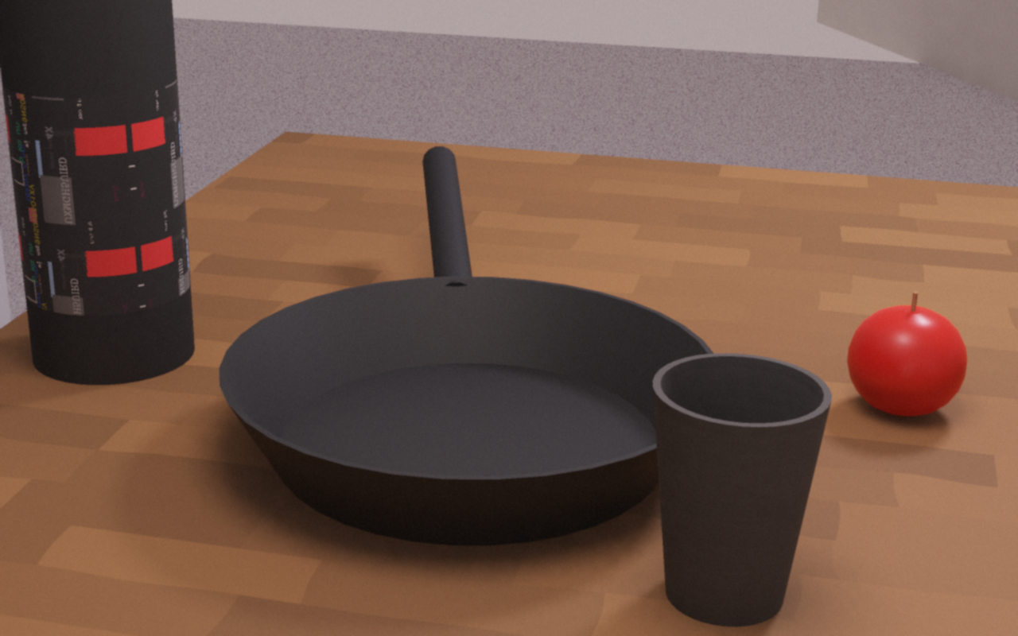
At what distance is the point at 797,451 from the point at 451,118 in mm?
3548

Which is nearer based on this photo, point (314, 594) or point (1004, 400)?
point (314, 594)

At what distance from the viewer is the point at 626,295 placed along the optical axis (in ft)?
3.026

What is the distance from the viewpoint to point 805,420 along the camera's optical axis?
54.3 cm

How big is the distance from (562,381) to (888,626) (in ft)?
0.833

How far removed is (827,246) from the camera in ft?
3.345

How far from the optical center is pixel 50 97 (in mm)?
725

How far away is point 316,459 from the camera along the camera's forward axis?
613 millimetres

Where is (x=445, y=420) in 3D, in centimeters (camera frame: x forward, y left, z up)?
(74.0, 3.2, -5.2)

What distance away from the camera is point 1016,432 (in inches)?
29.50

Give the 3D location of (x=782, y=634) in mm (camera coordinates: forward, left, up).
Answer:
(576, -107, -124)

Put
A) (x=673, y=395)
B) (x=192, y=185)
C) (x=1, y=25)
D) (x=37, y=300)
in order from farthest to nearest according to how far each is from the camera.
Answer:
(x=192, y=185) → (x=37, y=300) → (x=1, y=25) → (x=673, y=395)

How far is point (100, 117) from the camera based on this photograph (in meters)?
0.730

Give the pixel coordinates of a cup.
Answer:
(734,480)

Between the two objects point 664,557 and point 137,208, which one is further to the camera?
point 137,208

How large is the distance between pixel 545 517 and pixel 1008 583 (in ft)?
0.641

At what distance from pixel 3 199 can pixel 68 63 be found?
2716mm

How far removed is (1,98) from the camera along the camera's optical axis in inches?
163.70
